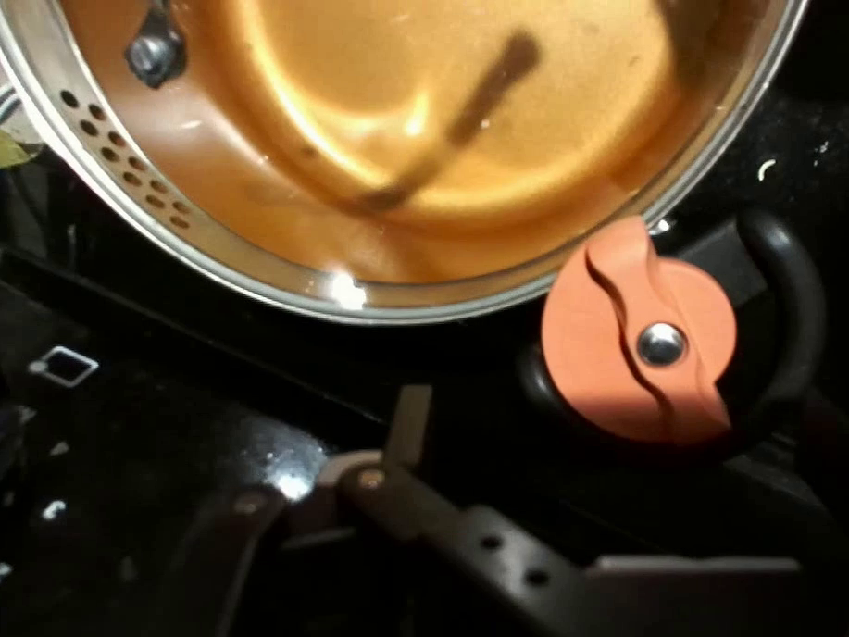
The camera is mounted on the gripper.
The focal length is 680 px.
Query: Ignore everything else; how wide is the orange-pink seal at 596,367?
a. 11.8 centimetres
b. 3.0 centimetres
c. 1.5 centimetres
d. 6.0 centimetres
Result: d
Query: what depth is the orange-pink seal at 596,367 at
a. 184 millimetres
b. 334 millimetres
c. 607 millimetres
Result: a
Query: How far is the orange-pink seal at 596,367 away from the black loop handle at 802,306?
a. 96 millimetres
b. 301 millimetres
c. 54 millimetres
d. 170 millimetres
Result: c
